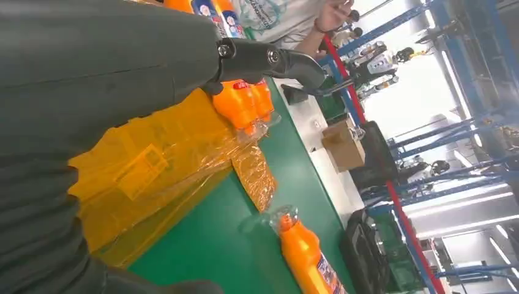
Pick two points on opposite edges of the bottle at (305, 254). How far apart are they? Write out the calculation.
Real size ≈ 6.6 cm
Opposite edges: (288, 263), (319, 247)
Size in pixels = sqrt((319 - 288)^2 + (263 - 247)^2) = 35 px
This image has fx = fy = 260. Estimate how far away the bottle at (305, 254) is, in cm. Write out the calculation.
Distance from the camera = focal length * real size / size in pixels = 260 * 6.6 / 35 = 49.0 cm
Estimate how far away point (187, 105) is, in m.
0.429
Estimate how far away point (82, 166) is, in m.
0.251
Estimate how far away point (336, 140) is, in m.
1.150
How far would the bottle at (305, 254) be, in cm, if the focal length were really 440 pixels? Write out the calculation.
Distance from the camera = focal length * real size / size in pixels = 440 * 6.6 / 35 = 83.0 cm
